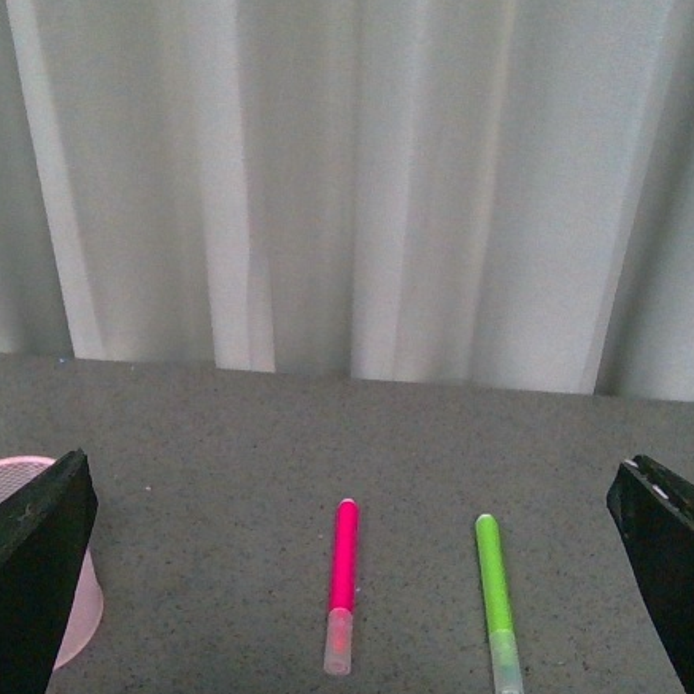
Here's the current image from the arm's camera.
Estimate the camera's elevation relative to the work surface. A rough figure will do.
It's 36cm up.
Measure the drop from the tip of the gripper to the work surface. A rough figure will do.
The drop is 29cm.
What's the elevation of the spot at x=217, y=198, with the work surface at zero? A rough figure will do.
Its height is 18cm.
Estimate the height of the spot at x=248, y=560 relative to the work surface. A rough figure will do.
Its height is 0cm.
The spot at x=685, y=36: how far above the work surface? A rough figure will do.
It's 31cm up.
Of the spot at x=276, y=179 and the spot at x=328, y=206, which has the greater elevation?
It's the spot at x=276, y=179.
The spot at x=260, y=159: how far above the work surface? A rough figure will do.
Its height is 21cm.
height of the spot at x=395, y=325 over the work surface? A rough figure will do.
Its height is 6cm.
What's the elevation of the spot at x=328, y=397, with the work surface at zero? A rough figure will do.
Its height is 0cm.
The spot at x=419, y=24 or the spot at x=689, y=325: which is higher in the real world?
It's the spot at x=419, y=24.
